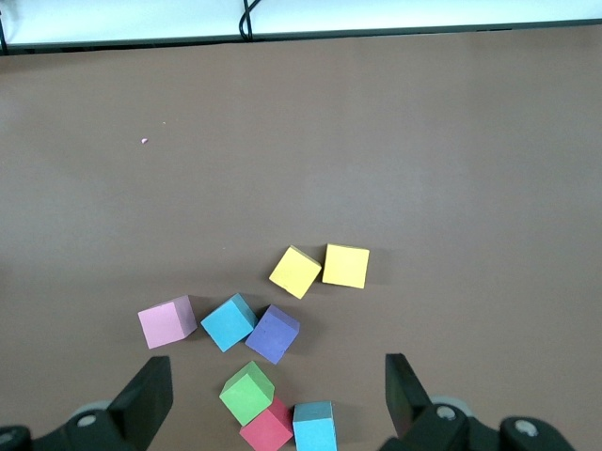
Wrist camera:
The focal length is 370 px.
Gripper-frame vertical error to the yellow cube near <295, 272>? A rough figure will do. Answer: Down by 6 cm
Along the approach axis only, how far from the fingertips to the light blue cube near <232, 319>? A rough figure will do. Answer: ~38 cm
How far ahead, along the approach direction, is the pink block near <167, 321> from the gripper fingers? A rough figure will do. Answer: ~38 cm
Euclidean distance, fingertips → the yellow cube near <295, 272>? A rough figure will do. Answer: ~39 cm
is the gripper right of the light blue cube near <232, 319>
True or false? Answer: True
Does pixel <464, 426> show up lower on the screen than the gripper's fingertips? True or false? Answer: True
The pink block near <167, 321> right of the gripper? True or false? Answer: False
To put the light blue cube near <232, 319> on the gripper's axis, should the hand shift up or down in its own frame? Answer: Down
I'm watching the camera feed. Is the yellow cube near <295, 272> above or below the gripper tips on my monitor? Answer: Above
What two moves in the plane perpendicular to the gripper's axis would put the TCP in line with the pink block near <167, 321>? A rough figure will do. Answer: Left by 19 cm, then down by 13 cm
